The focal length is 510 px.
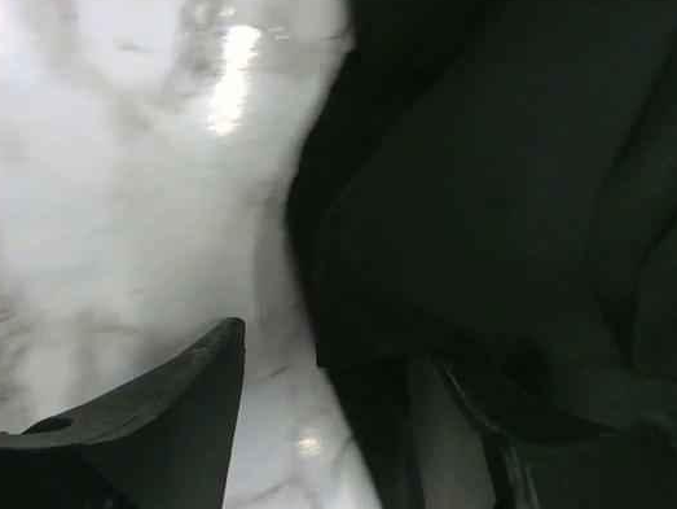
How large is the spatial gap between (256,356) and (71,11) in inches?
4.11

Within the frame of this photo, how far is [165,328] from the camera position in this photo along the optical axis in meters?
0.145

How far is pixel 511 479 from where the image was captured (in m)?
0.056

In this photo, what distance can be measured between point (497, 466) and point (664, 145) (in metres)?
0.136

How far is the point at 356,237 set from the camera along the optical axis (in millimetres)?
133

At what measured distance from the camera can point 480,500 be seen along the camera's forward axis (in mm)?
69

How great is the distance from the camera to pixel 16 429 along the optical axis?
0.441 ft

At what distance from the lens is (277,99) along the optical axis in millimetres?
145

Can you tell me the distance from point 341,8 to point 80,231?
9.5 centimetres

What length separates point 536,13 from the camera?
140 millimetres

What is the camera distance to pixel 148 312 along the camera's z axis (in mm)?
142

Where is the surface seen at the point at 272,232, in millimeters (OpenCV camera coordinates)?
(-20, -6, 152)

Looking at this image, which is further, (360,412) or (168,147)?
(360,412)

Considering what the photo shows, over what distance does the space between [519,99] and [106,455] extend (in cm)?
13.0

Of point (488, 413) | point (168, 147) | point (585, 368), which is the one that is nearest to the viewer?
point (488, 413)

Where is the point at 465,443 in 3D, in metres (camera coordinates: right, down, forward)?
(0.020, 0.029, 0.078)

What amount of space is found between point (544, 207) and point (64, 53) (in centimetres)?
13.3

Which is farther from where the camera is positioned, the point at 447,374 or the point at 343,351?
the point at 343,351

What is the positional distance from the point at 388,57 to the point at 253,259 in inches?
2.76

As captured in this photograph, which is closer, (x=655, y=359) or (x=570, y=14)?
(x=570, y=14)

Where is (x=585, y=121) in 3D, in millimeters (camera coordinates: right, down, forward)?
(72, -39, 147)

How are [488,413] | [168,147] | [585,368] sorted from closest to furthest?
1. [488,413]
2. [168,147]
3. [585,368]

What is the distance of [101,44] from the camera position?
4.97 inches
